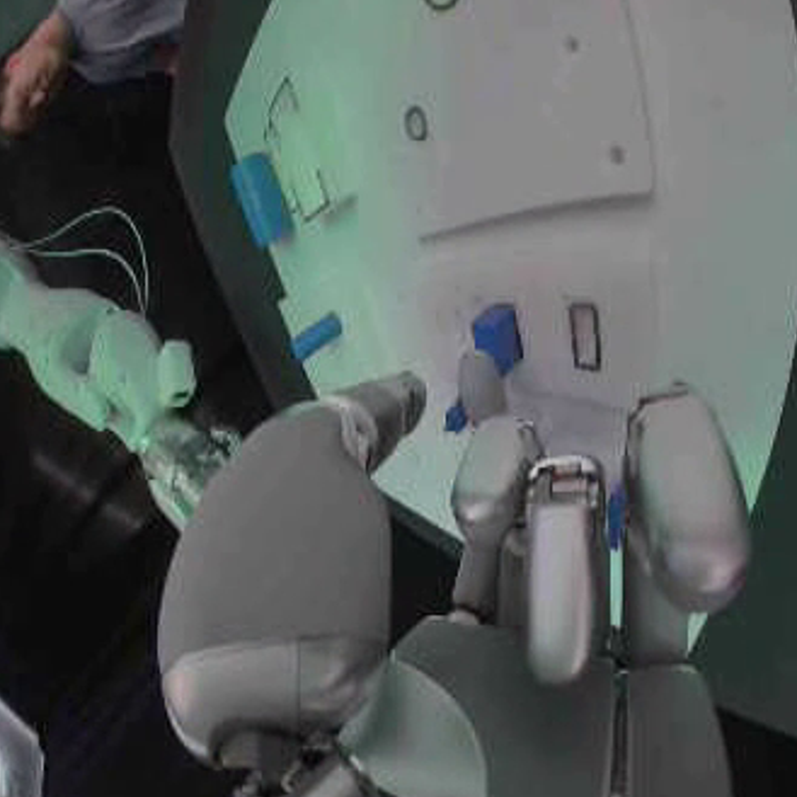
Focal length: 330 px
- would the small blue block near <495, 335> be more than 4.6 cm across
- no
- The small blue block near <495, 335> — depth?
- 0.132 m
